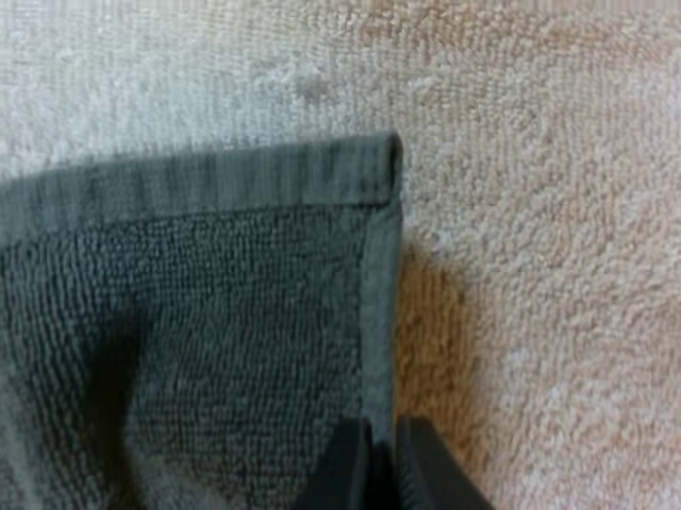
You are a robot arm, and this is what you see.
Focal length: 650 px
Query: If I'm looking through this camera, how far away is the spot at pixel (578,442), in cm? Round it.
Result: 17
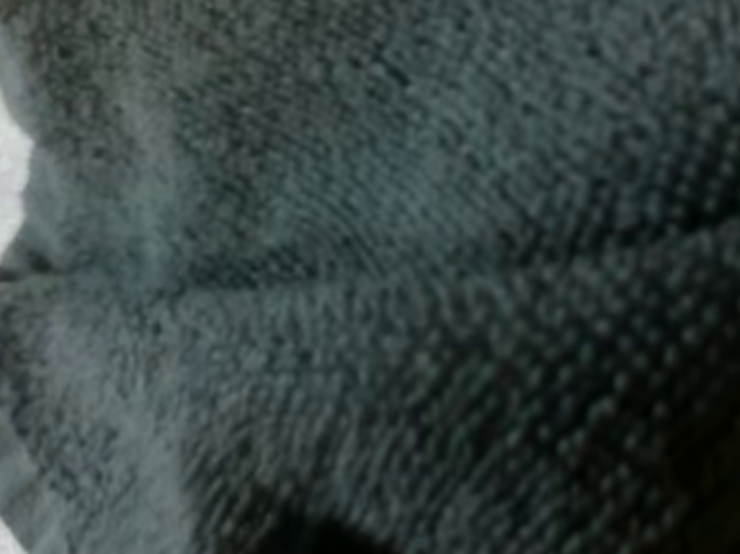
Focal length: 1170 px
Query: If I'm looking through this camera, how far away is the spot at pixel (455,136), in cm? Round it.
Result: 11
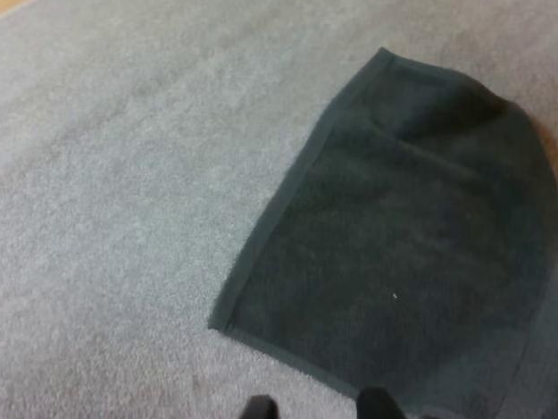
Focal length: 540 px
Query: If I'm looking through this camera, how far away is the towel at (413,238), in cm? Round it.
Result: 37
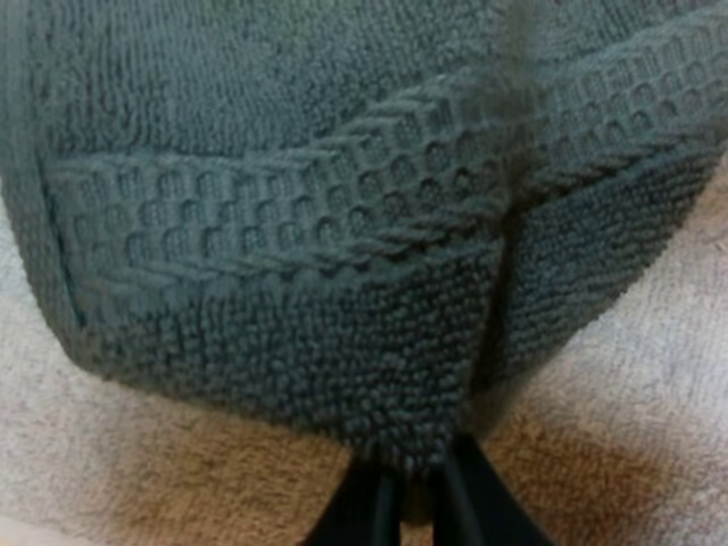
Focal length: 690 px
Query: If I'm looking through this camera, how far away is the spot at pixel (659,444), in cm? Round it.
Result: 15
